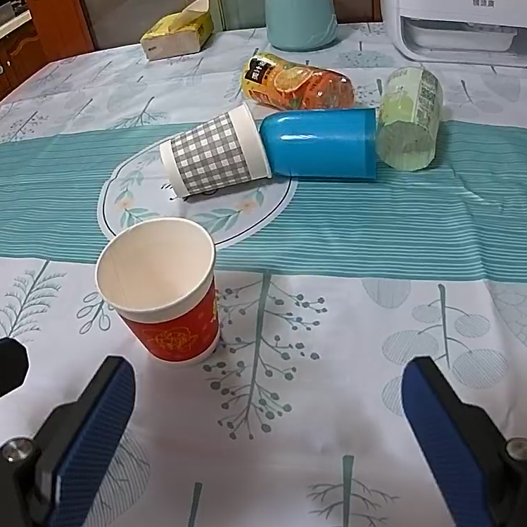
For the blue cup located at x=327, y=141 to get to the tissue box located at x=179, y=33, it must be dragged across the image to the left.
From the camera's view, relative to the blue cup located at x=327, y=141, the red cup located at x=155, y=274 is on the left.
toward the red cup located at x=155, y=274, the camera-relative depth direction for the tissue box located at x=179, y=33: closer
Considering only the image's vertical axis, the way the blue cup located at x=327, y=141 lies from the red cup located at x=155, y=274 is up.
